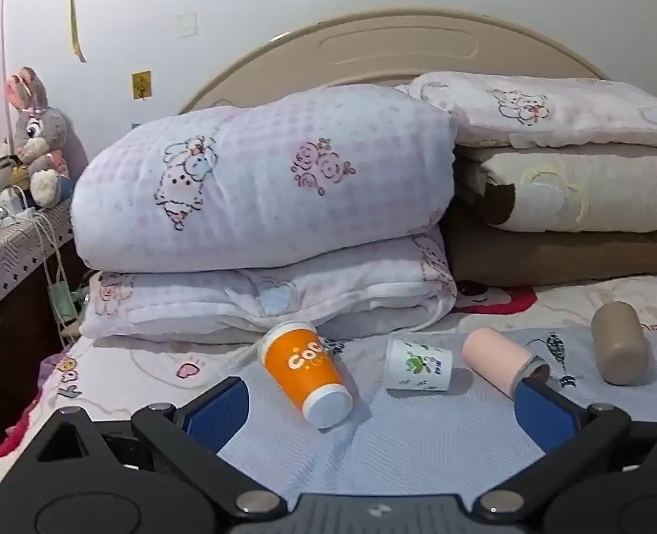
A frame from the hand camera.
whether pixel (455, 66) is farther from the viewer than pixel (310, 414)
(yes/no)
Answer:
Yes.
From where the camera sits, does pixel (563, 76) lie nearer than pixel (584, 97)? (yes/no)
Answer:
No.
Find the distance between pixel (310, 414) and pixel (169, 292).
Answer:
32.4 cm.
